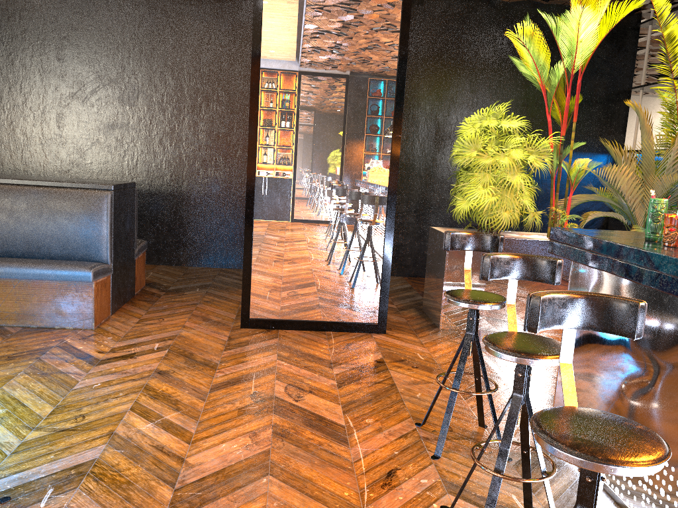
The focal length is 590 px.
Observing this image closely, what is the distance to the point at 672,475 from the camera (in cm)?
228

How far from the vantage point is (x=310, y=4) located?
466cm

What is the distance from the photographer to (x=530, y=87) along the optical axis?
765 cm

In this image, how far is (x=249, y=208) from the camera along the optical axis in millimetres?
4844

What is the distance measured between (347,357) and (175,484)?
202cm

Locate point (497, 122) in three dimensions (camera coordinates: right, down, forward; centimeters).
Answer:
(146, -121, 540)

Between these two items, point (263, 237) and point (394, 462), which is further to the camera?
point (263, 237)

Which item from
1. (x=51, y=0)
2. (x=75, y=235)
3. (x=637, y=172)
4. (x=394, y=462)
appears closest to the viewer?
(x=394, y=462)

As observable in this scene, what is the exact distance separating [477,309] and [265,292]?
248 centimetres

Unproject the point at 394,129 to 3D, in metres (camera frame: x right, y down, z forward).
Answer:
(0.46, -1.02, 4.84)

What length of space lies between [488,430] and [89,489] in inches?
81.5

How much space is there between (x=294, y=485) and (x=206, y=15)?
6215 millimetres

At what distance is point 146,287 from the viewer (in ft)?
20.7

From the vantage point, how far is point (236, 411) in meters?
3.34

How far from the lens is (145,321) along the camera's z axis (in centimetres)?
502

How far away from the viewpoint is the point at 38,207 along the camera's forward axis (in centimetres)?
484

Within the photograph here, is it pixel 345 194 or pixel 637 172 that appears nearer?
pixel 345 194

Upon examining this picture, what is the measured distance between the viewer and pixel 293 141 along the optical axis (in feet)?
15.8

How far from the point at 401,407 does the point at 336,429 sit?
535 mm

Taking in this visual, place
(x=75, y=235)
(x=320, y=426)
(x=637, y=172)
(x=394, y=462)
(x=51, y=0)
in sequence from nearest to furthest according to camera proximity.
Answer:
(x=394, y=462), (x=320, y=426), (x=75, y=235), (x=637, y=172), (x=51, y=0)

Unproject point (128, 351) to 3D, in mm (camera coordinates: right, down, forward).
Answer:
(-1518, 703, 4228)

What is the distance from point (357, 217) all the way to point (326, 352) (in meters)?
1.19

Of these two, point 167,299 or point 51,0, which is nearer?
point 167,299
